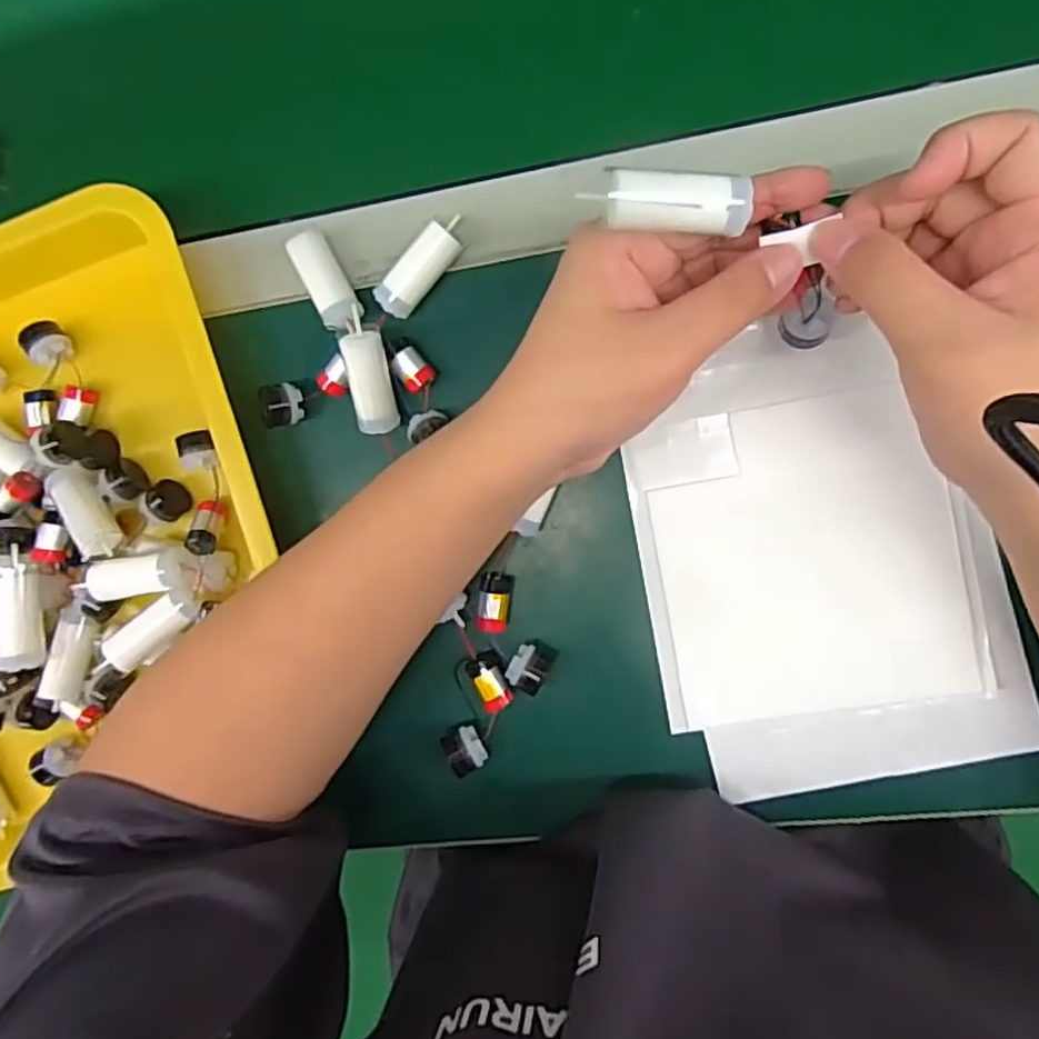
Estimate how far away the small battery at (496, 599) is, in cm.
36.6
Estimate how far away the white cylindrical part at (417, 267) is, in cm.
36.5
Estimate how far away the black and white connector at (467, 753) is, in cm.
36.8
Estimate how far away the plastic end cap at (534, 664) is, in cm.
36.4
